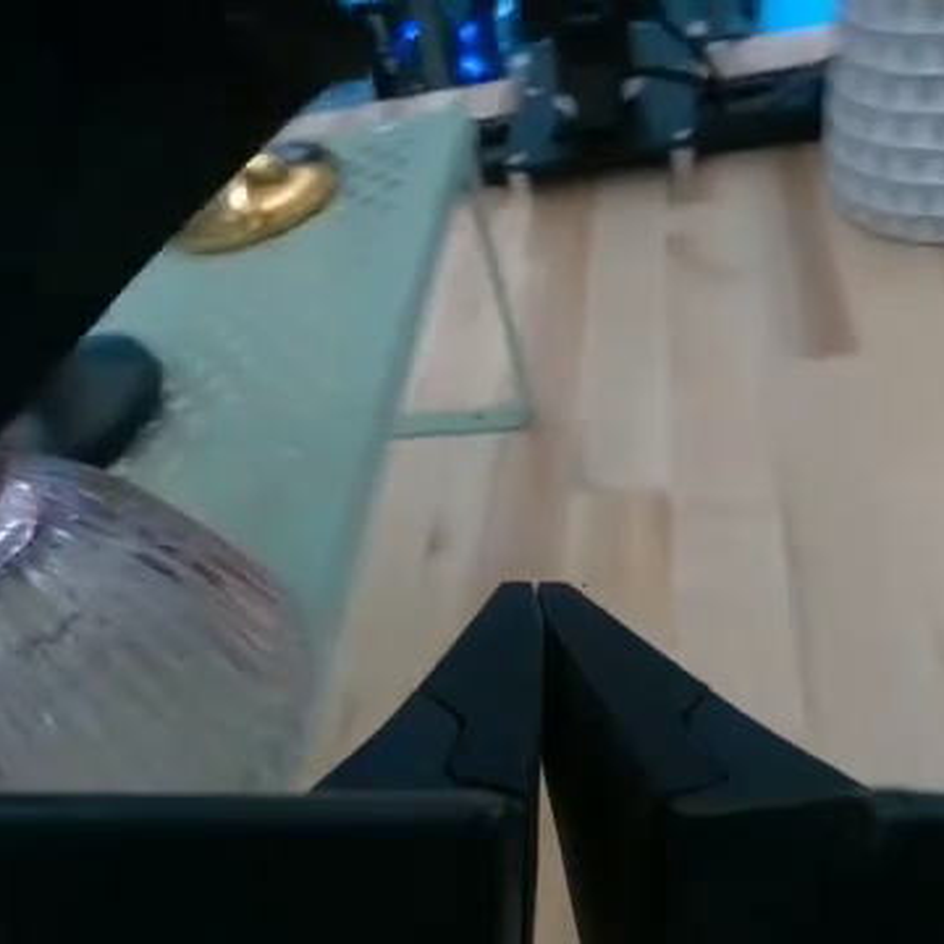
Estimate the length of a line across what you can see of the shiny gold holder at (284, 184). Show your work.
Actual size ≈ 6.2 cm
Edges: (181, 248), (331, 157)
Size in the image = √((331 - 181)² + (248 - 157)²) = 175 px
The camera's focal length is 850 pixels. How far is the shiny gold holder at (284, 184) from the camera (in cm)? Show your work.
Depth = focal length · actual size / size in the image = 850 · 6.2 / 175 = 30.1 cm
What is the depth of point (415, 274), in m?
0.25
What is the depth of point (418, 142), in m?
0.31
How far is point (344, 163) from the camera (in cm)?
31.1
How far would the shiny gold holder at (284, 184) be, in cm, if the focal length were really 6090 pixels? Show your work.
Depth = focal length · actual size / size in the image = 6090 · 6.2 / 175 = 215.8 cm
